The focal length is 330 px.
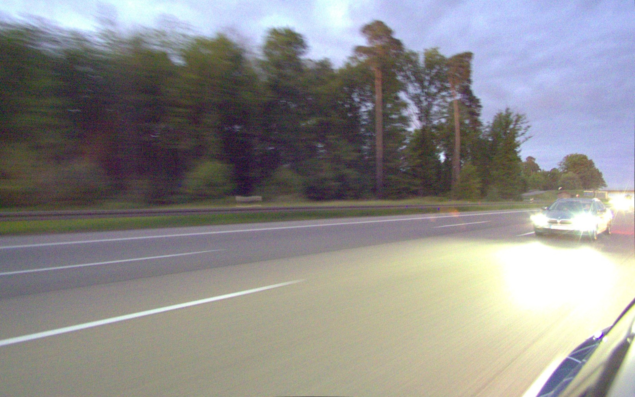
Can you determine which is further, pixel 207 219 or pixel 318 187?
pixel 318 187

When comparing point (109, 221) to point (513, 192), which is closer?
point (109, 221)

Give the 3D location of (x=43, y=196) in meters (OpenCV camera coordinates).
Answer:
(-17.90, 0.13, 21.82)

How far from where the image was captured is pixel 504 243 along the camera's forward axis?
1031 cm

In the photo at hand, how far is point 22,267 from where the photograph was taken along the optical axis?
6576mm

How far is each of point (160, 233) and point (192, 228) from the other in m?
1.96

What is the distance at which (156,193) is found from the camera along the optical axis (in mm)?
31883

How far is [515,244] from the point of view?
10131 mm

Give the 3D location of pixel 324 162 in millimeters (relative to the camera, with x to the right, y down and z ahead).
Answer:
(1470, -3808, 40793)

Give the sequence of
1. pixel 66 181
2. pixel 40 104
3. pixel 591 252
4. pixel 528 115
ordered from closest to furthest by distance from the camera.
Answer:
pixel 591 252 < pixel 66 181 < pixel 40 104 < pixel 528 115

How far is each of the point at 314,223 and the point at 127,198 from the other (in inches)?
597

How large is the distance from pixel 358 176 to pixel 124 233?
4299 cm

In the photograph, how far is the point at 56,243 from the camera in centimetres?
966

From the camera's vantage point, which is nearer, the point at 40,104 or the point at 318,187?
the point at 40,104

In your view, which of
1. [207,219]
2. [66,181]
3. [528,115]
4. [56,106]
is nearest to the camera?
[207,219]

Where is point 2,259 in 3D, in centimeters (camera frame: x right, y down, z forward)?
(-699, 139, 739)

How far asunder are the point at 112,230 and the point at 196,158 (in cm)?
2055

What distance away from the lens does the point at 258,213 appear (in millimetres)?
18779

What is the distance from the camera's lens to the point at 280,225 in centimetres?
1573

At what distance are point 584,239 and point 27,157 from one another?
96.9 feet

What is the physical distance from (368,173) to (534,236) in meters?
40.6

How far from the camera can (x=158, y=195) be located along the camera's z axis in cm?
3261

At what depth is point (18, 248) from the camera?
28.8 feet
